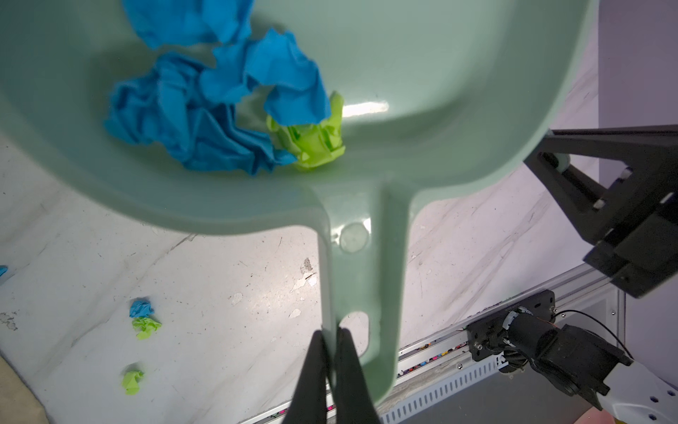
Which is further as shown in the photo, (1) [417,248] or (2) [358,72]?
(1) [417,248]

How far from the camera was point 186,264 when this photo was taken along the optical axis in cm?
30.3

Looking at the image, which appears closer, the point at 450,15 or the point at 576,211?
the point at 450,15

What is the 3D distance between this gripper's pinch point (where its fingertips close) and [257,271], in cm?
25.6

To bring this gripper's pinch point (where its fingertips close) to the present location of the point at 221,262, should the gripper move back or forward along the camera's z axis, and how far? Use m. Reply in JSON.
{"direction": "forward", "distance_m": 0.219}

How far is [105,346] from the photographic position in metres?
0.293

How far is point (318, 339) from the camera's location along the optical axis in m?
0.086

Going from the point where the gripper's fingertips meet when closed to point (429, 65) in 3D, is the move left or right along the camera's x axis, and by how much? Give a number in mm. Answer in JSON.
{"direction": "right", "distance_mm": 34}

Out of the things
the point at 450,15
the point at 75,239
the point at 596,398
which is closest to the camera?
the point at 450,15

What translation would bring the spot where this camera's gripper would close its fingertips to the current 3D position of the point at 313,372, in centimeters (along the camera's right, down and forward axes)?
(-0.5, -0.5, -2.2)

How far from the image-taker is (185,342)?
316 mm

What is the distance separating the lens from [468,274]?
420 millimetres

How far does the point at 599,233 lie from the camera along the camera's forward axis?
153 millimetres

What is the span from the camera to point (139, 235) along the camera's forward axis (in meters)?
0.286

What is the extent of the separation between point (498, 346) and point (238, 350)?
1.502 feet

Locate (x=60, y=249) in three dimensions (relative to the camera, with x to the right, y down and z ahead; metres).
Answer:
(-0.307, 0.043, 0.269)

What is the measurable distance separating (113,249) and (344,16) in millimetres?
351

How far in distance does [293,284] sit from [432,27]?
320 mm

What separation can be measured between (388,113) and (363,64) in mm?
18

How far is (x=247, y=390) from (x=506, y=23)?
0.444 meters

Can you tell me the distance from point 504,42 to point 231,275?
1.101 feet

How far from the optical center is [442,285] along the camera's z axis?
16.10 inches

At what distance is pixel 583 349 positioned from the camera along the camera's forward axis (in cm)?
34.1

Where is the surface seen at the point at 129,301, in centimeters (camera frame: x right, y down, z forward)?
(-25.0, 10.7, 29.3)

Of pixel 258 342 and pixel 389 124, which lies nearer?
pixel 389 124

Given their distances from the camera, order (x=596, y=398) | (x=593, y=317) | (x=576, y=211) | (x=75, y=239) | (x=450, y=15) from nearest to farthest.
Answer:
1. (x=450, y=15)
2. (x=576, y=211)
3. (x=75, y=239)
4. (x=596, y=398)
5. (x=593, y=317)

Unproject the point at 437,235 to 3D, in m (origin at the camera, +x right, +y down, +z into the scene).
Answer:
(0.172, 0.041, 0.393)
